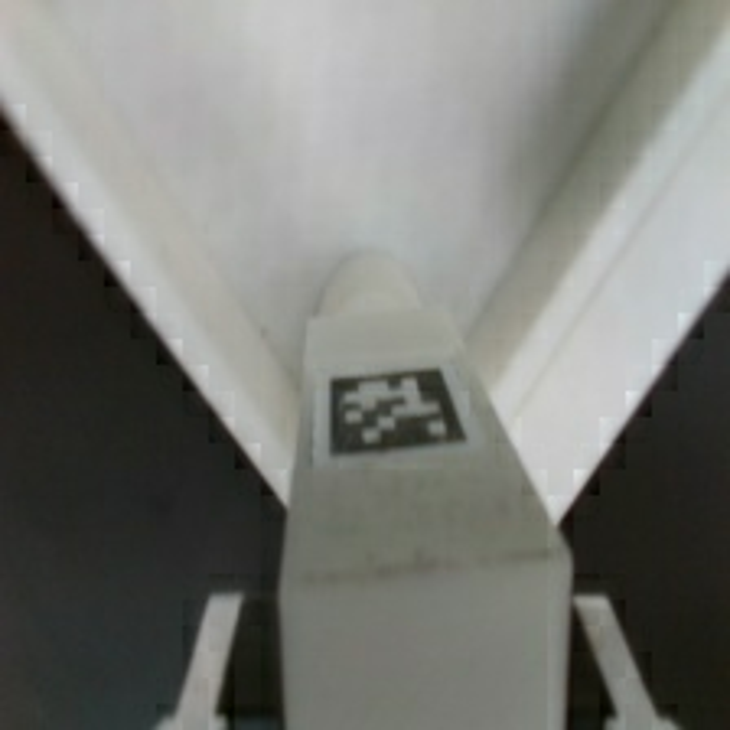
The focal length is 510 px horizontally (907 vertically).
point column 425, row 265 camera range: 5.8 inches
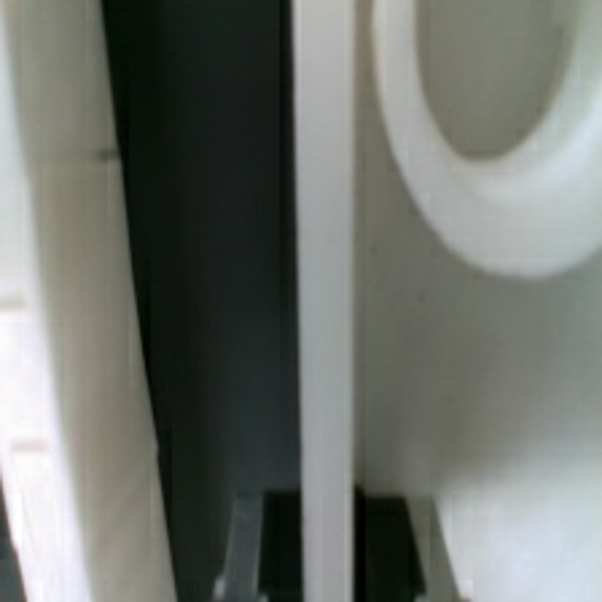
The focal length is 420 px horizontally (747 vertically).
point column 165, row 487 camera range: 5.2 inches
